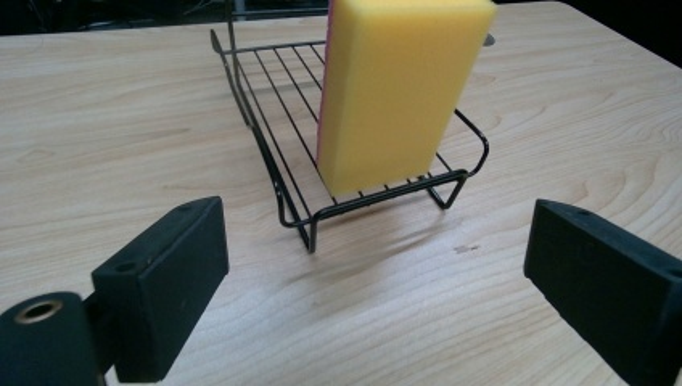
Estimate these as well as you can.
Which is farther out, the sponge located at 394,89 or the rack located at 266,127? the rack
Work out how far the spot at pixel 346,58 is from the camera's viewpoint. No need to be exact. 15 cm
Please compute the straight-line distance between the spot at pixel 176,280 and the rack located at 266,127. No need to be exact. 24 cm
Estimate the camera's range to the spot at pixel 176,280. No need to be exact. 7 cm
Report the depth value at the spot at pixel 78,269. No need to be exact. 20 cm
